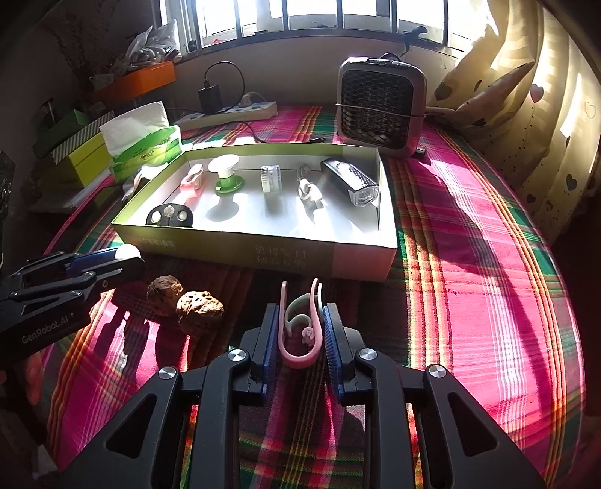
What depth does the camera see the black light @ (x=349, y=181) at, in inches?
7.8

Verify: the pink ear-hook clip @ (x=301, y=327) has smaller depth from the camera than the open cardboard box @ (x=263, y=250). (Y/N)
Y.

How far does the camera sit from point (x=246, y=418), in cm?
10.2

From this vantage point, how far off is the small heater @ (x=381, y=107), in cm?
23.1

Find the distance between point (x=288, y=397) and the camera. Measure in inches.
4.3

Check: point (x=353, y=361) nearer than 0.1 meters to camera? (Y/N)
Y.

